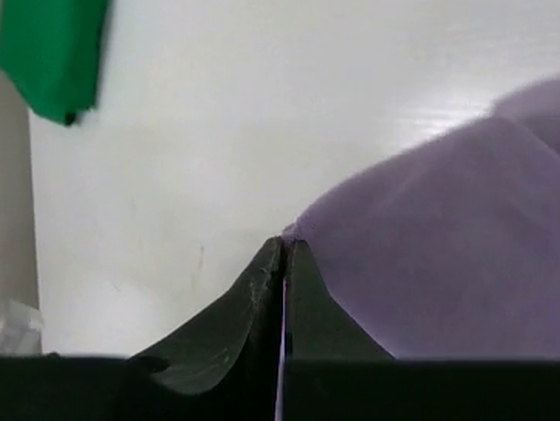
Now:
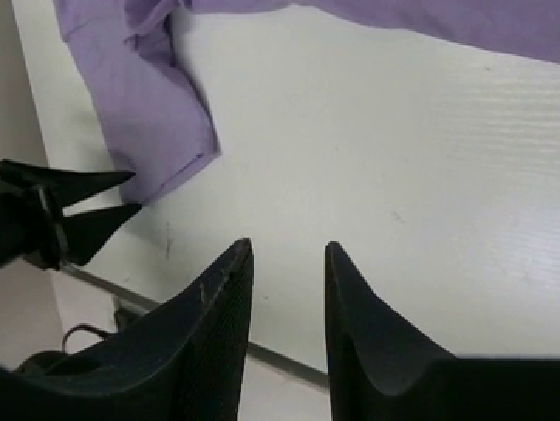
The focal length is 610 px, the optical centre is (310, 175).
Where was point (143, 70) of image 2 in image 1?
hidden
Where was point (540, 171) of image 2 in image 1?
out of view
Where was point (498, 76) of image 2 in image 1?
out of view
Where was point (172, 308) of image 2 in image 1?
on the gripper
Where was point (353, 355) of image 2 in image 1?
on the gripper
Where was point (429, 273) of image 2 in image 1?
out of view
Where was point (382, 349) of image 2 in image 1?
on the gripper
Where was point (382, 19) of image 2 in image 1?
hidden
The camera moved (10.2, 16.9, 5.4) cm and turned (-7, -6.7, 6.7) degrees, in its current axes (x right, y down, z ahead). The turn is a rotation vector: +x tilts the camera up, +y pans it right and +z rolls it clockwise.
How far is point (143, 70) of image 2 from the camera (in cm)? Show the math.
Match in image 1: hidden, so can't triangulate
Estimated depth ≈ 51.3 cm
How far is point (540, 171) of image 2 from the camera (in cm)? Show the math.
Match in image 1: out of view, so can't triangulate
Estimated depth ≈ 27.7 cm
